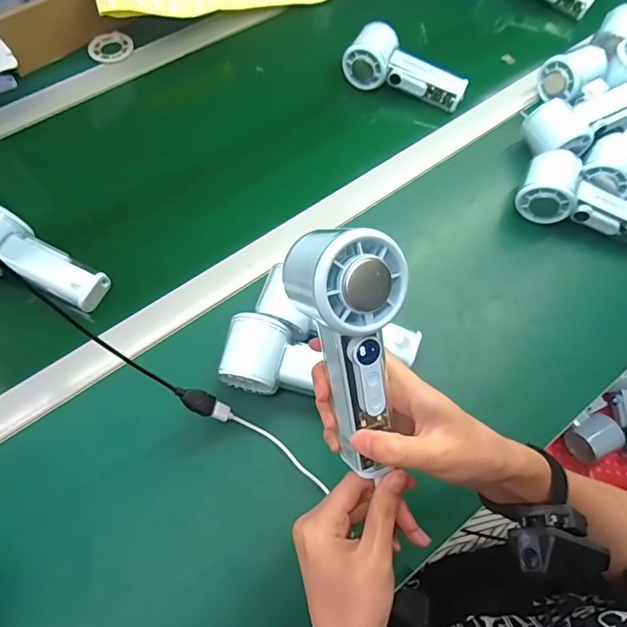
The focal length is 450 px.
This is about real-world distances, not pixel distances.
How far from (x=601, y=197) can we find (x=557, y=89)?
179 mm

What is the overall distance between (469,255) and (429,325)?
9.5 centimetres

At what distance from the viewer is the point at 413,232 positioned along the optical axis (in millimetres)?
509

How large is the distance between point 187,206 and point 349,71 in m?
0.287

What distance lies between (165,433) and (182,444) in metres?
0.018

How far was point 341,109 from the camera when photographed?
62.0 centimetres

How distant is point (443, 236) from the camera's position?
500 mm

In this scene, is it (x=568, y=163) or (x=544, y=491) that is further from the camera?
(x=568, y=163)

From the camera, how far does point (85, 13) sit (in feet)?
1.946

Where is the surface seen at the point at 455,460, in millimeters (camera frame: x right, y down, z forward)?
(84, 87, 265)

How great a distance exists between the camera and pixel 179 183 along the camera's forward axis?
2.127 ft

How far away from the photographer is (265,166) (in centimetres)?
65.5

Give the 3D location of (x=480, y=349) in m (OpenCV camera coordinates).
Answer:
(0.167, 0.036, 0.449)

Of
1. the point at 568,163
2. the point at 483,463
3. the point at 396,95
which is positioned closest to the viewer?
the point at 483,463

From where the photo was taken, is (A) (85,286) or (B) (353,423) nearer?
(B) (353,423)

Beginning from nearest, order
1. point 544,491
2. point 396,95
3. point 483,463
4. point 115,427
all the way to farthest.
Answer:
point 483,463 → point 544,491 → point 115,427 → point 396,95

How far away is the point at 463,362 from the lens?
17.60 inches

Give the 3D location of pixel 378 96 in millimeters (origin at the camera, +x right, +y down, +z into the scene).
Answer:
(88, -294, 607)

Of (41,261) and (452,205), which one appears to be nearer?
(41,261)

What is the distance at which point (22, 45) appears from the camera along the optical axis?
580 millimetres

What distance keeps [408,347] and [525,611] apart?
252 mm

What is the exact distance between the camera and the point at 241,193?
65.9cm

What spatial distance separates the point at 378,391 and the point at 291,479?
0.532ft
